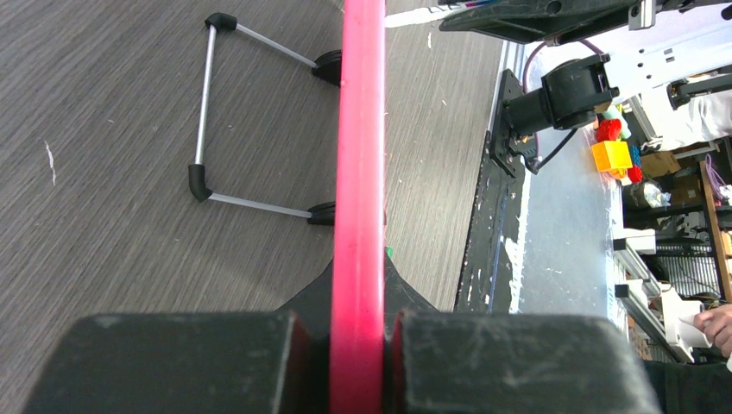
The point at (459, 122) nearer to the lens than the point at (39, 113)? Return a boolean. false
The point at (463, 123) to the point at (459, 122), how far? Roughly 11mm.
What distance separates the point at (455, 60) from the camera? 543mm from the camera.
Which has the lower depth value, the point at (463, 123) or the point at (236, 290)? The nearer one is the point at (236, 290).
depth from camera for the point at (388, 59) Maybe 438mm.
Where along the depth axis is the point at (285, 231), counting from the camera? Roughly 303mm.
